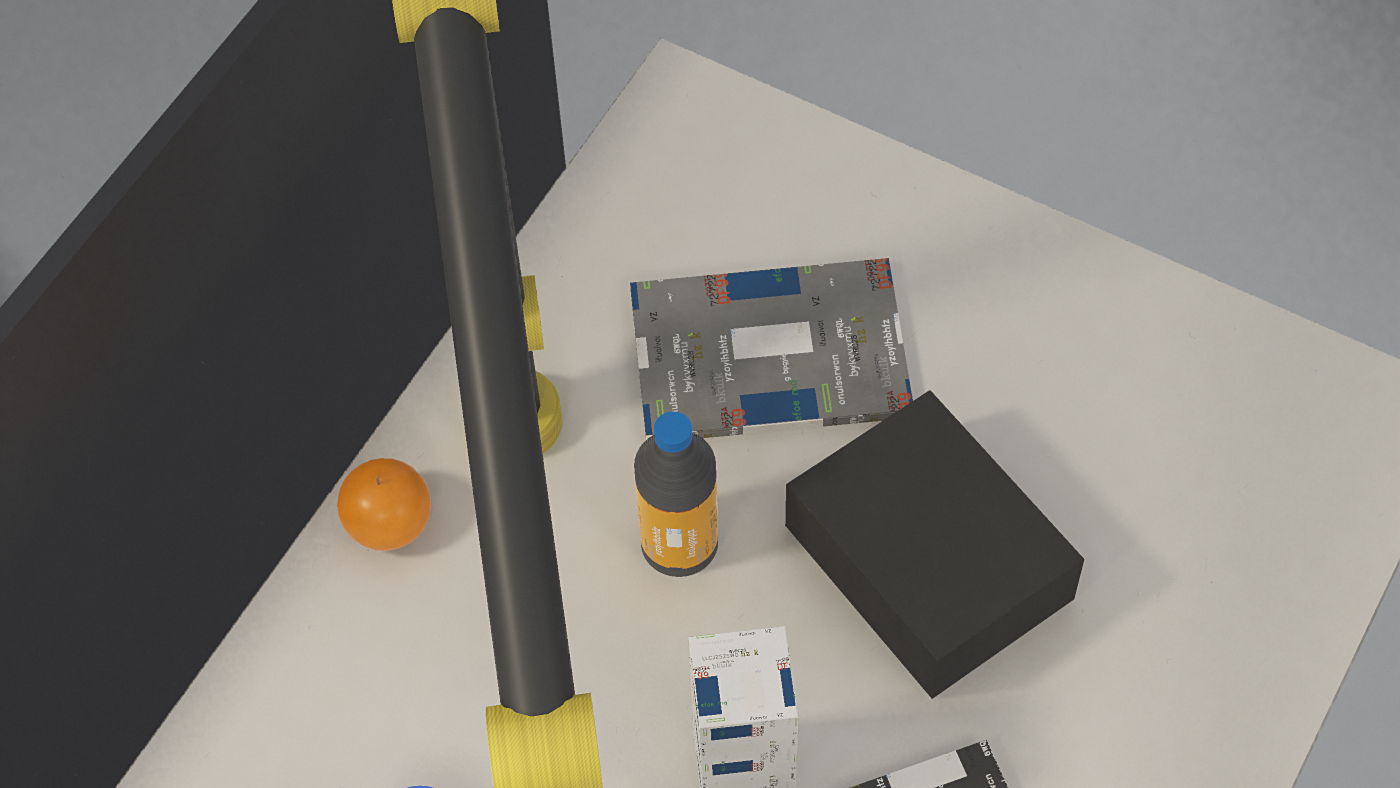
Input: Need depth of the book at (771,348) from the camera. Report lengths in m.
Output: Approximately 2.2 metres.
Input: What's the length of the vector from the book at (771,348) to the bottle at (676,498)? Report lengths in m.
Output: Approximately 0.3 metres.
Input: Has the box at (932,542) got more than 0.8 metres of space between it and the camera?
Output: Yep.
Input: Can you tell how far the bottle at (676,498) is from the camera? Report lengths in m.
Output: Approximately 2.0 metres.
